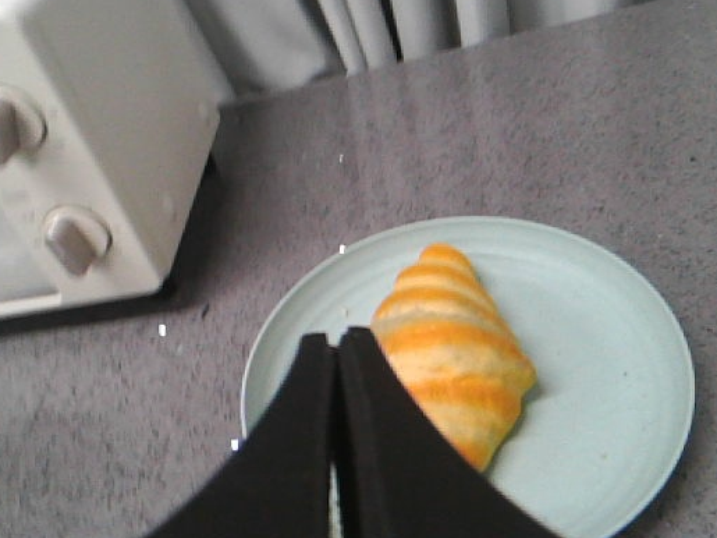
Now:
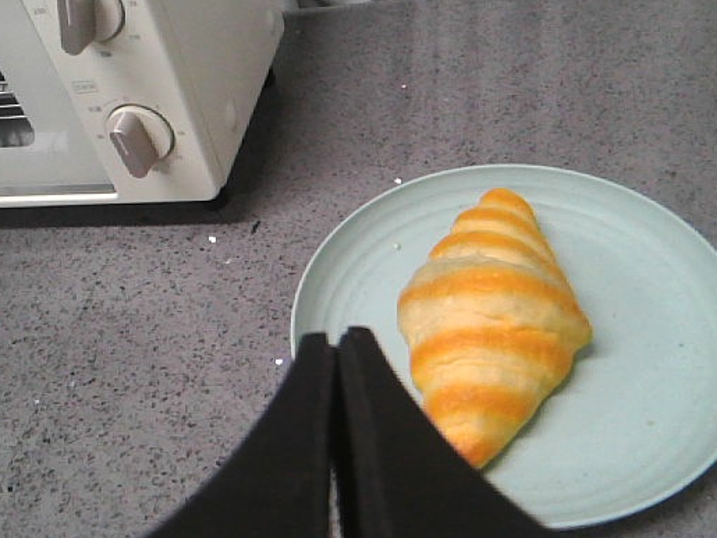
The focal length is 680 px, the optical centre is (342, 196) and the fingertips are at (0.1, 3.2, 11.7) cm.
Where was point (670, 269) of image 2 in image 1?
[606, 301]
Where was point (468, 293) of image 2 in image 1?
[409, 349]
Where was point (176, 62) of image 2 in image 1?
[103, 163]
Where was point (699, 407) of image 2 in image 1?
[647, 434]
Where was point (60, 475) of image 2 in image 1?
out of view
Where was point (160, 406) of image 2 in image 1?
[116, 506]
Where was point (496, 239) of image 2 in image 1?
[433, 292]
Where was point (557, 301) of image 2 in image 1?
[496, 346]
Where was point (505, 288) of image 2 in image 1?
[444, 339]
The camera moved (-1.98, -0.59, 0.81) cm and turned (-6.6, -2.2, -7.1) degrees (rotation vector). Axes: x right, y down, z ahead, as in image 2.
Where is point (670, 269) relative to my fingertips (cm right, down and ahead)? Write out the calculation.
Same point in image 1: (606, 301)
Lens distortion: small
With the camera's turn undone = (606, 301) rotated by (6.6, 2.2, 7.1) degrees = (622, 256)
Shift in x = 622 - 670 = -48 px
Pixels from centre = 622 - 342 = 280 px
Depth = (focal length * move right - pixels from centre * move ahead) / shift = (680 * (-1.98) - 280 * 0.81) / (-48) = (-1346.4 - 226.8) / (-48) = -1573.2 / (-48) = 32.8 cm
Right of the camera: about 15.7 cm
Down from the camera: about 3.5 cm
Offset = (right, down, depth) - fingertips = (15.7, 3.5, 32.8) - (0.1, 3.2, 11.7) = (15.6, 0.3, 21.1) cm
Would closing now pinch that exact spot? no
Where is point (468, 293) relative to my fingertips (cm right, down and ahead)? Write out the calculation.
Same point in image 1: (409, 349)
Lens distortion: small
With the camera's turn undone = (409, 349) rotated by (6.6, 2.2, 7.1) degrees = (419, 278)
Shift in x = 419 - 468 = -49 px
Pixels from centre = 419 - 342 = 77 px
Depth = (focal length * move right - pixels from centre * move ahead) / shift = (680 * (-1.98) - 77 * 0.81) / (-49) = (-1346.4 - 62.37) / (-49) = -1408.77 / (-49) = 28.8 cm
Right of the camera = (x - centre x) * depth / focal length = (468 - 342) * 28.8 / 680 = 5.3 cm
Down from the camera = (y - centre y) * depth / focal length = (293 - 196) * 28.8 / 680 = 4.1 cm
Offset = (right, down, depth) - fingertips = (5.3, 4.1, 28.8) - (0.1, 3.2, 11.7) = (5.2, 0.9, 17.1) cm
Would closing now pinch that exact spot? no
